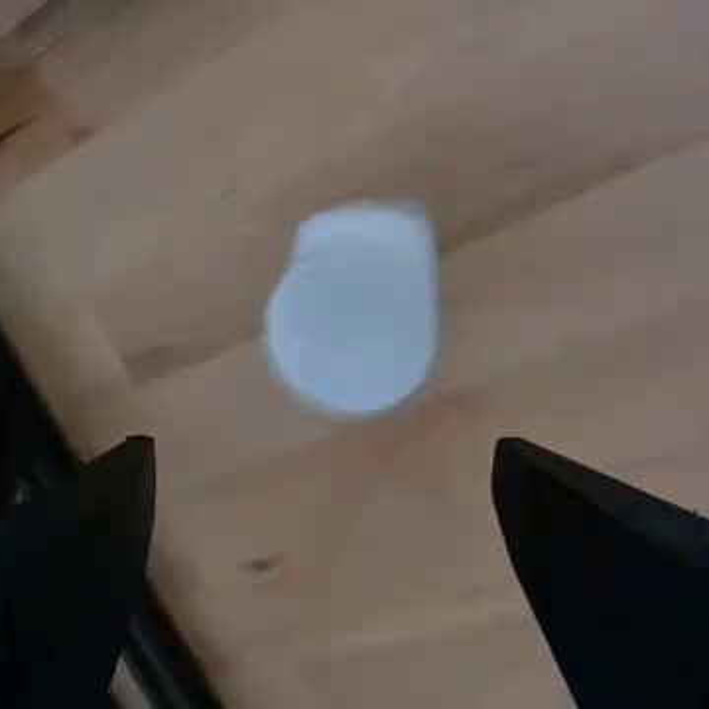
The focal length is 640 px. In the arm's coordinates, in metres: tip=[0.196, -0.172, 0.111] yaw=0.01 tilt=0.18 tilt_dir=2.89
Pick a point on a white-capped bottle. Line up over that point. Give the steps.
White-capped bottle: pixel (355, 312)
Where the gripper would land: (349, 384)
Error right in the image ≈ 0.001 m
Error up in the image ≈ 0.017 m
Image right, in the arm's axes = (cos(yaw), sin(yaw)) = (cos(0.01), sin(0.01)) = (1.000, 0.010)
Image up, in the arm's axes = (-sin(yaw), cos(yaw)) = (-0.010, 1.000)
Move = error right × image right + error up × image up = 0.001 × (1.000, 0.010) + 0.017 × (-0.010, 1.000) = (0.001, 0.017) m
Goal = tip + move = (0.196, -0.172) + (0.001, 0.017) = (0.197, -0.155) m
Length of the move = √(0.001² + 0.017²) = 0.017 m
Lined up before the move (within 0.02 m)? 0.017 < 0.02, so yes
